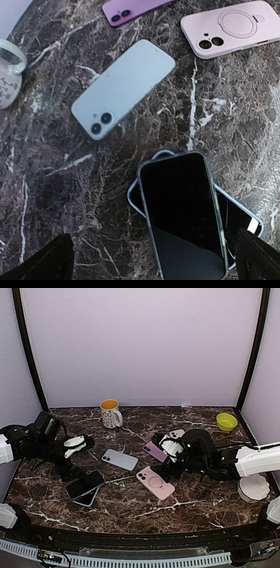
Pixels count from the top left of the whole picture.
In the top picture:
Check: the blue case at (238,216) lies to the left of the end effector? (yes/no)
No
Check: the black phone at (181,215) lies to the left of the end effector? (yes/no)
No
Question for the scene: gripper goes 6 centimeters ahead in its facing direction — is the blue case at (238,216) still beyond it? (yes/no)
Yes
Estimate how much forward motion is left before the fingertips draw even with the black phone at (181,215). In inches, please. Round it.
About 3 inches
